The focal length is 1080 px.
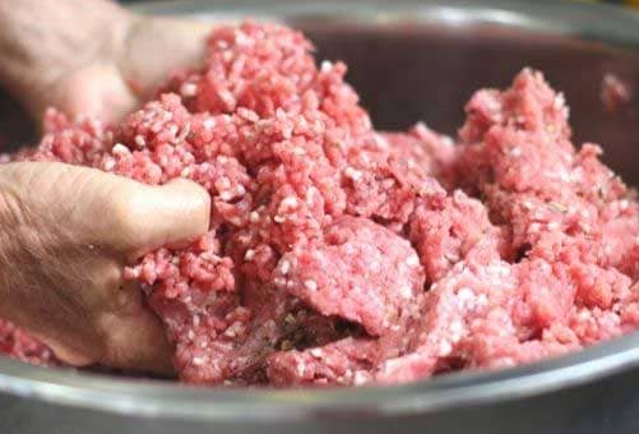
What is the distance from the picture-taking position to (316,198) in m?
1.44

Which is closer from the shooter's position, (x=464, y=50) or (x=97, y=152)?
(x=97, y=152)

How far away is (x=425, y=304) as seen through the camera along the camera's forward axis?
1361 millimetres

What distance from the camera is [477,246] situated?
145 cm

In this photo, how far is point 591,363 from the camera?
104 cm

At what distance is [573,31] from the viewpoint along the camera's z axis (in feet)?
6.69

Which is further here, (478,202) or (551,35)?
(551,35)

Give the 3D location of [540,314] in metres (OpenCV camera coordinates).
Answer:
(0.27, 0.12, 1.30)

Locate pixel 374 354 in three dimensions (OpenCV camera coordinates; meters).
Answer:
(0.07, 0.17, 1.34)

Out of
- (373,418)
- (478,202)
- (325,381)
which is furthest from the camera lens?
(478,202)

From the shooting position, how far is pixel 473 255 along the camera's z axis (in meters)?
1.42

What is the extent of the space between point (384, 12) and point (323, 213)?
2.65 feet

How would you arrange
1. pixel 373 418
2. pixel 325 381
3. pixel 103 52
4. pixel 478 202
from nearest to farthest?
pixel 373 418, pixel 325 381, pixel 478 202, pixel 103 52

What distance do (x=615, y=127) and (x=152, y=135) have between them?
3.02 ft

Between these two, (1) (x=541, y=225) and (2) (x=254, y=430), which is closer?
(2) (x=254, y=430)

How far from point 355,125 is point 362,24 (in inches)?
22.8

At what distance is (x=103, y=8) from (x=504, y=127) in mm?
784

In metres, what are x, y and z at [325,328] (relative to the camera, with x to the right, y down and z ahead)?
(0.01, 0.14, 1.39)

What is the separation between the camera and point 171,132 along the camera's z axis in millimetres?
1530

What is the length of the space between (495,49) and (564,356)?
1.17 metres

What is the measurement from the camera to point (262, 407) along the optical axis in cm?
99

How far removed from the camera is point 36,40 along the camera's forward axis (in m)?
1.97

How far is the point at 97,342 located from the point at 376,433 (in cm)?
61
